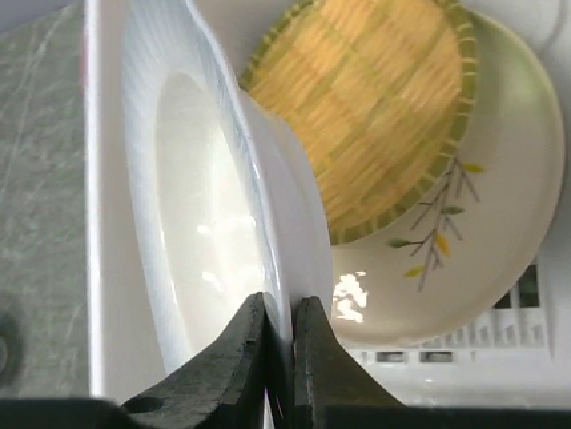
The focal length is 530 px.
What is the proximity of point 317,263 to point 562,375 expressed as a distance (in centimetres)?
20.4

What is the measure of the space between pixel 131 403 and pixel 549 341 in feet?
0.92

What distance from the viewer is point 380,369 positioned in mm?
347

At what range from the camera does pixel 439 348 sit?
12.72 inches

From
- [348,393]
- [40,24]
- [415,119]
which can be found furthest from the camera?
[40,24]

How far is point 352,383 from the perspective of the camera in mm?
83

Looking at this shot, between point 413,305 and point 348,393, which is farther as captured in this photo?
point 413,305

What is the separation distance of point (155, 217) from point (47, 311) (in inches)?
17.43

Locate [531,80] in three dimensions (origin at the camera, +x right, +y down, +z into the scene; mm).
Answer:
(130, -71, 275)

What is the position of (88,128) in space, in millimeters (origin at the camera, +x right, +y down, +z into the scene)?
(-115, -50, 310)

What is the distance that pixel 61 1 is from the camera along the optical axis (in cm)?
65.1

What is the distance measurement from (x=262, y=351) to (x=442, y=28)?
0.25m

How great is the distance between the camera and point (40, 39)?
0.68 meters

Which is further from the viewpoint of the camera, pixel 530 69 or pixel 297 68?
pixel 297 68

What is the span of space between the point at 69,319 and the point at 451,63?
0.49m

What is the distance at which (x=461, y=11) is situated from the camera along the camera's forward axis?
11.23 inches

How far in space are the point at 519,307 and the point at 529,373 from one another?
0.04m

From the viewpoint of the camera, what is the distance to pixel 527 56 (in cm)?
27.7

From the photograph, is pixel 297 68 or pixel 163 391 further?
pixel 297 68

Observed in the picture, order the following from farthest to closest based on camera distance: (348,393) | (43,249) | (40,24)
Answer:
(40,24) → (43,249) → (348,393)

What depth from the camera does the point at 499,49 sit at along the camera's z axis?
28.5 centimetres

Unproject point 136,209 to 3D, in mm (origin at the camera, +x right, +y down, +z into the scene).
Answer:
(-72, -2, 256)

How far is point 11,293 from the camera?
2.176 ft
